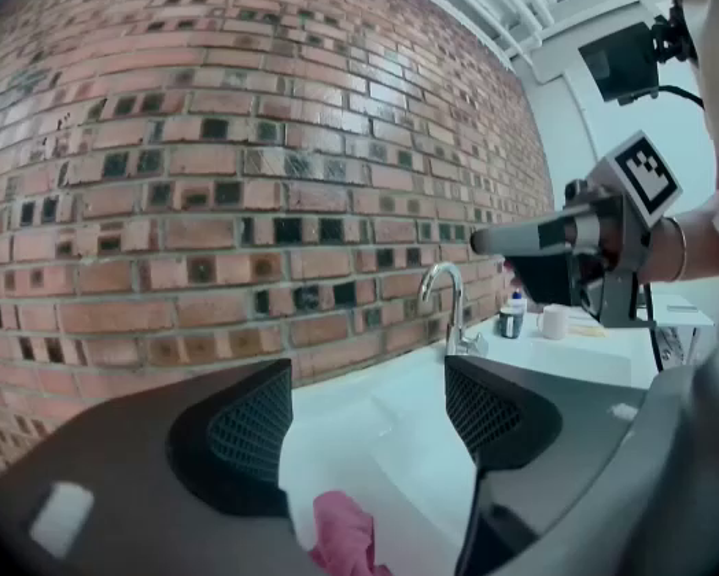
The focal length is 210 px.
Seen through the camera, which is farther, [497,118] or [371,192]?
[497,118]

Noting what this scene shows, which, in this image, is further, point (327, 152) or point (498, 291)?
point (498, 291)

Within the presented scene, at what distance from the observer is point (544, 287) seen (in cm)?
15.0

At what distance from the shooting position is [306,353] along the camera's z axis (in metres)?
0.375

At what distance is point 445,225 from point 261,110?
1.634 feet

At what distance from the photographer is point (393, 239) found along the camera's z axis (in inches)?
17.07

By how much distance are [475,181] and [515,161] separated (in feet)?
1.515

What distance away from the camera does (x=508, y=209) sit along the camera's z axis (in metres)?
0.680

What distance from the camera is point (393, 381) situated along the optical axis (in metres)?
0.437

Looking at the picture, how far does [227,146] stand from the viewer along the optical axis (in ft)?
0.873

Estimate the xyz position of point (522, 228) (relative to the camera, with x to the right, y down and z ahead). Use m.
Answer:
(0.128, -0.044, 0.132)

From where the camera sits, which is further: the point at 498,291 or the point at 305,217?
the point at 498,291

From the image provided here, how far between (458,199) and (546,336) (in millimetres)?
519

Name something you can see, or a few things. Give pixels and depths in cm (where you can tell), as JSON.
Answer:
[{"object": "faucet", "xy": [454, 310], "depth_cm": 45.0}, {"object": "cloth", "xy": [358, 558]}]

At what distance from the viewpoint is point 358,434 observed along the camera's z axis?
321 mm

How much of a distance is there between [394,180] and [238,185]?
320 millimetres

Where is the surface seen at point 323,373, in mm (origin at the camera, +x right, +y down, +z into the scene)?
(-71, 168, 394)

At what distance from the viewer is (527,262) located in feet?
0.483
